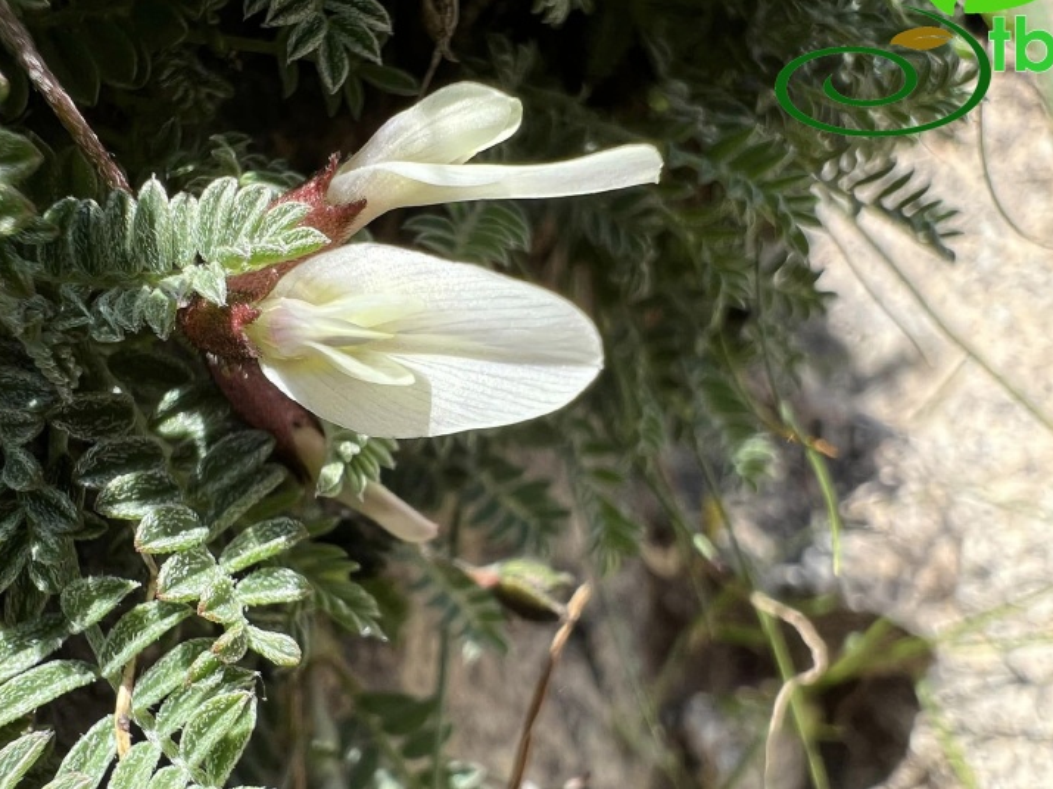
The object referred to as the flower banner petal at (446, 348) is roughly 17 mm long.
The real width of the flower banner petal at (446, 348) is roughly 9 mm.
